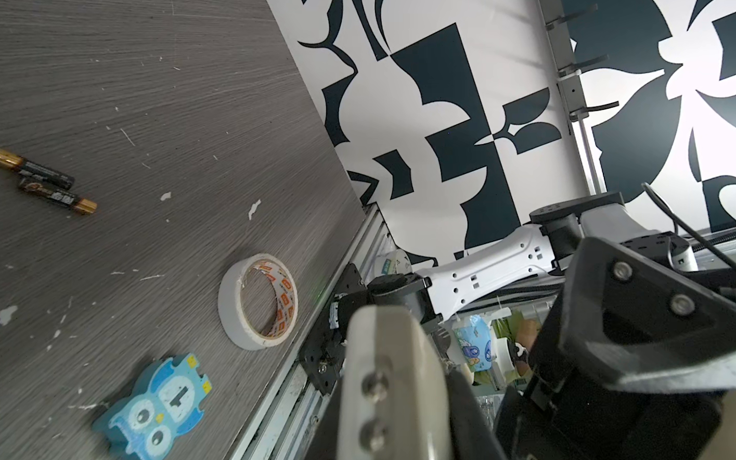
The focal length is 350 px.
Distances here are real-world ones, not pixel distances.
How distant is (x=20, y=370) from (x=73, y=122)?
168 millimetres

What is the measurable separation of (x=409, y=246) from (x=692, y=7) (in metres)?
0.643

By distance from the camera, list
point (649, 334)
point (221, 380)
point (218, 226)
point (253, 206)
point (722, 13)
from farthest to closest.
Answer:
point (722, 13), point (253, 206), point (218, 226), point (221, 380), point (649, 334)

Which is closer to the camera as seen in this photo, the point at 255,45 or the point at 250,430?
the point at 250,430

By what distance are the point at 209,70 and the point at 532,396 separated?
18.06 inches

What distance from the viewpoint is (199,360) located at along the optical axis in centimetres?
33.6

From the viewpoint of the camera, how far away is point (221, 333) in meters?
0.363

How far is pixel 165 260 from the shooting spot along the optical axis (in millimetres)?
330

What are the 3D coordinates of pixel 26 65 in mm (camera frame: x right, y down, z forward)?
(-249, -114, 269)

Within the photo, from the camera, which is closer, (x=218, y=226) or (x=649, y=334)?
(x=649, y=334)

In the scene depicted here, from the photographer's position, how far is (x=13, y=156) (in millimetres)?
245

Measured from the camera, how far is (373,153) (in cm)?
73.4

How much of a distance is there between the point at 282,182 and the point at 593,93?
551mm

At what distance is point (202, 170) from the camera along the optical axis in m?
0.387

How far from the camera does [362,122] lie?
0.710 meters

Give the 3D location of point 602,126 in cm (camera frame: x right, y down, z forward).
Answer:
(43.1, -17.7, 59.0)

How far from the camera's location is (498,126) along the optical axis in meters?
0.642

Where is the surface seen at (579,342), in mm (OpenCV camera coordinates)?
(62, 30, 100)

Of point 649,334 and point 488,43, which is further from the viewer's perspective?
point 488,43

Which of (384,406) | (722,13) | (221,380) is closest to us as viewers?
(384,406)

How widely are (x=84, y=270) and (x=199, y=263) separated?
9.4 centimetres

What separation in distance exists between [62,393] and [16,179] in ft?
0.441

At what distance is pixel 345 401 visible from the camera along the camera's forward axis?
6.9cm
